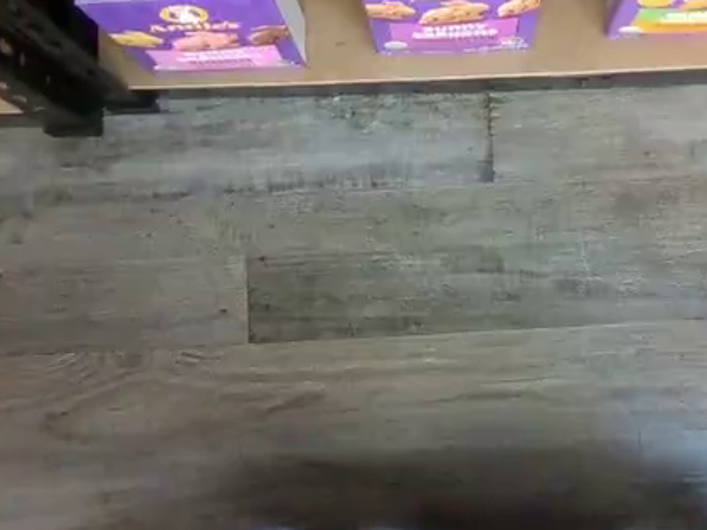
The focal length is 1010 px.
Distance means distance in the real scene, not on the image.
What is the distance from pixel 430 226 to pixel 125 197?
0.295 meters

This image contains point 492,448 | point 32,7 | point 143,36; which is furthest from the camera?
point 492,448

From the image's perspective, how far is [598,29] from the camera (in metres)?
0.903

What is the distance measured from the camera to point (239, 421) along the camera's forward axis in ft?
3.159

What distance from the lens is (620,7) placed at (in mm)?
822

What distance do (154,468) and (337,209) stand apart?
299mm

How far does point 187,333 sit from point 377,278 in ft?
0.618

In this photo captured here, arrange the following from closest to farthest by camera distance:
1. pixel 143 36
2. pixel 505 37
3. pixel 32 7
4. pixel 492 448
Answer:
pixel 32 7 → pixel 143 36 → pixel 505 37 → pixel 492 448

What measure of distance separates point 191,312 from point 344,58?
27.9 centimetres

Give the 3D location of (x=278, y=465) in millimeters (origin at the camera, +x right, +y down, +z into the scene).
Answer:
(-70, 188, 954)

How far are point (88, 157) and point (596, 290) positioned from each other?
505mm

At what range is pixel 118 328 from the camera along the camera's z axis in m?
0.986

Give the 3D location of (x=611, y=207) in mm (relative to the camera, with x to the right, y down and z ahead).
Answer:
(245, -55, 950)

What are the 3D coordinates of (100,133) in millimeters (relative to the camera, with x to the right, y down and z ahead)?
(-243, -126, 1007)

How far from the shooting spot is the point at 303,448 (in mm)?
953

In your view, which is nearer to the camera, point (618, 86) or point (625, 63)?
point (625, 63)

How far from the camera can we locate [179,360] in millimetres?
976

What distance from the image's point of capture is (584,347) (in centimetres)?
93.5

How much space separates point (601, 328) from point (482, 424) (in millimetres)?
144

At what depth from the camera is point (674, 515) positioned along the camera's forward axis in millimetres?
908

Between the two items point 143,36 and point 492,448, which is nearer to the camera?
point 143,36

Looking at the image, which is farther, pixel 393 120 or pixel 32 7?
pixel 393 120

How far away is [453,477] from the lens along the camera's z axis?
0.934 metres
